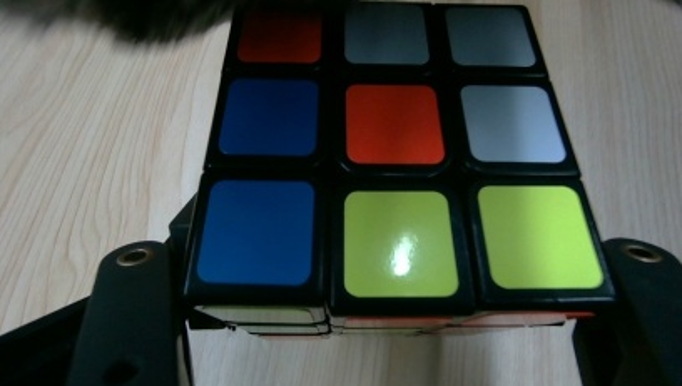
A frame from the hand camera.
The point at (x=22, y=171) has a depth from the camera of 19 centimeters.
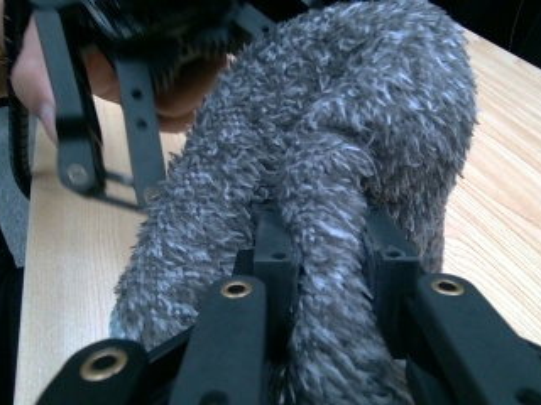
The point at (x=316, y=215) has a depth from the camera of 8 centimeters.
